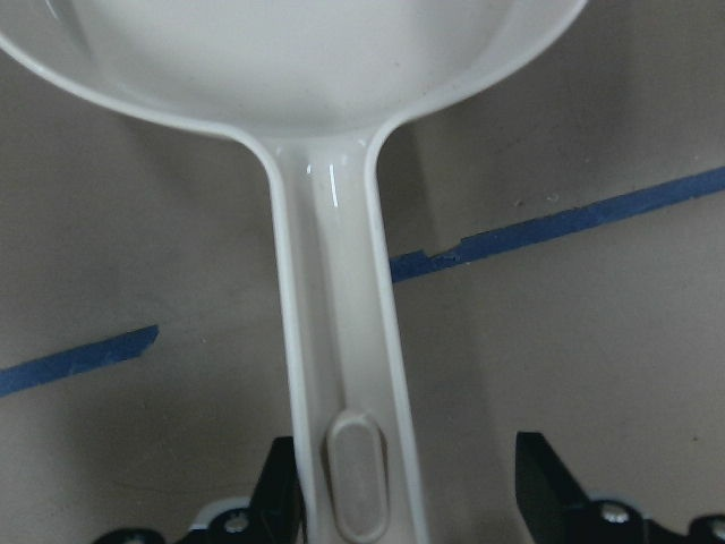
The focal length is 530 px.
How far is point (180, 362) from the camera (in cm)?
20.9
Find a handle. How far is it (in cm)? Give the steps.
Location: (358, 469)
Edges: (287, 349), (398, 336)
Size in pixels = √((398 − 287)² + (349 − 336)²) = 112 px
Real size ≈ 2.9 cm
Distance from the camera = focal length × real size / size in pixels = 530 × 2.9 / 112 = 13.7 cm
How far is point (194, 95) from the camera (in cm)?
20.1
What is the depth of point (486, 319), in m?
0.220
